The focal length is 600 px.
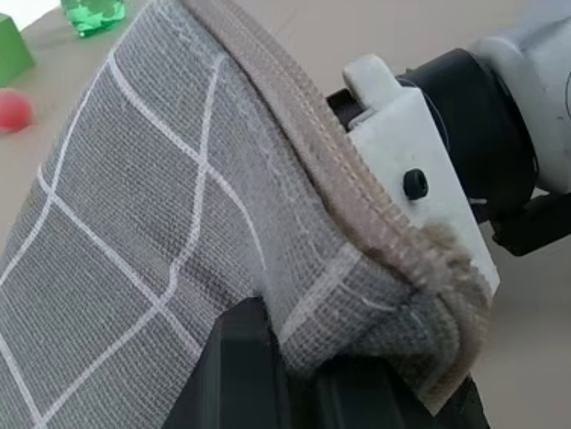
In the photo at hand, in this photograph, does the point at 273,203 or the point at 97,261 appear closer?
the point at 273,203

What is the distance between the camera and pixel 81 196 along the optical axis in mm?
125

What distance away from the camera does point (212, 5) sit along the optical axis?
0.106m

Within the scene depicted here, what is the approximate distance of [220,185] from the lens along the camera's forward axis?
103 millimetres

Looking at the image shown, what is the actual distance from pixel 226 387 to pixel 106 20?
0.624 m

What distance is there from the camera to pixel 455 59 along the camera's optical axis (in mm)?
174

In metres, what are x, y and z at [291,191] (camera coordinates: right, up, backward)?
(0.001, 0.003, -0.077)

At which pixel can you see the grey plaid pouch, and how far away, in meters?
(118, 317), 0.114 meters

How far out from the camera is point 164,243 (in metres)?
0.112

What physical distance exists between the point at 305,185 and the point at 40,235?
7.8 centimetres

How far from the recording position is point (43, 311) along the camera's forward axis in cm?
12.4

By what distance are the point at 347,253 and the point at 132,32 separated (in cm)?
7.5

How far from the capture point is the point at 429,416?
0.065 metres

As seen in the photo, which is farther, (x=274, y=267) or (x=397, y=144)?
(x=397, y=144)

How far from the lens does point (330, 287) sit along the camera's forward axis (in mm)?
68

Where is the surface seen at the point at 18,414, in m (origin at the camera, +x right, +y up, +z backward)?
(-0.057, -0.043, -0.121)

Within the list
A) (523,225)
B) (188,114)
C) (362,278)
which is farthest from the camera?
(523,225)
